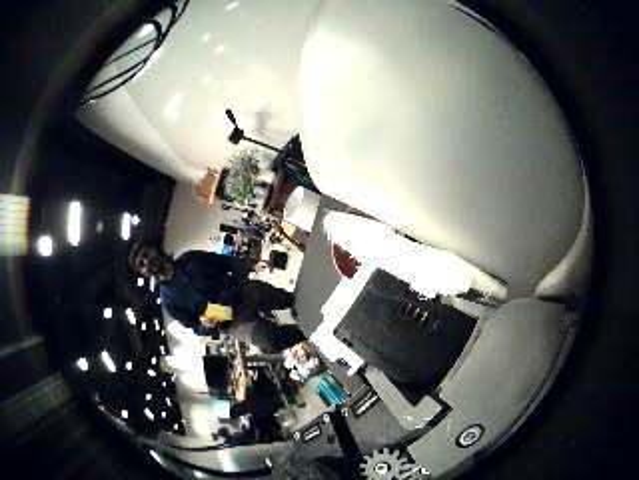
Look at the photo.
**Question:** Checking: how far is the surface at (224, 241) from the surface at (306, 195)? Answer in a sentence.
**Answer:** The distance of the surface at (224, 241) from the surface at (306, 195) is about 436.2 cm.

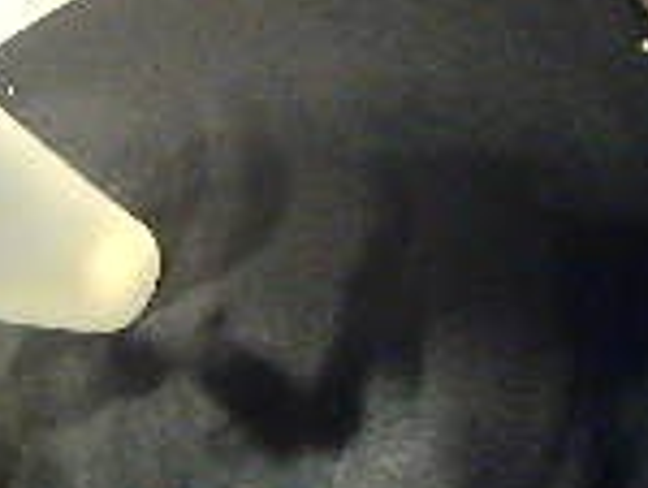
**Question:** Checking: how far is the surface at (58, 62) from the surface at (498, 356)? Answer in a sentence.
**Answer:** The distance of the surface at (58, 62) from the surface at (498, 356) is about 53.8 cm.

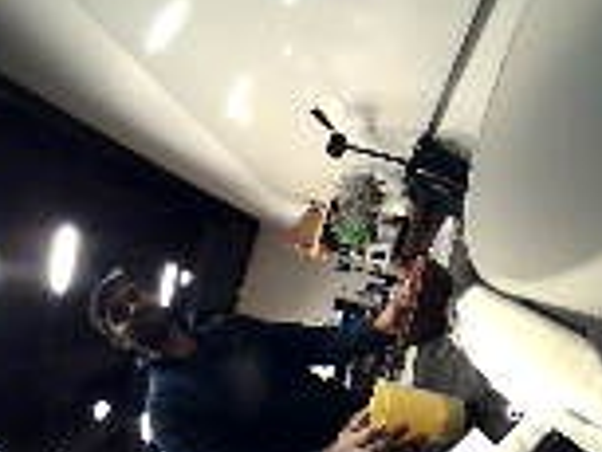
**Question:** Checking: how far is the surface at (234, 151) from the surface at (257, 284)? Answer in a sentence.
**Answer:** The distance of the surface at (234, 151) from the surface at (257, 284) is about 470.8 cm.

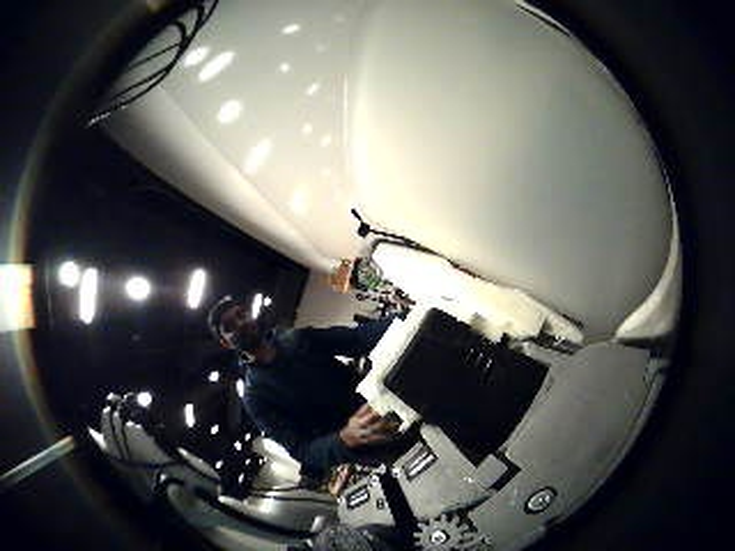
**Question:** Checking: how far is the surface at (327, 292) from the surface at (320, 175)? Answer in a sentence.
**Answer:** The distance of the surface at (327, 292) from the surface at (320, 175) is about 543.9 cm.

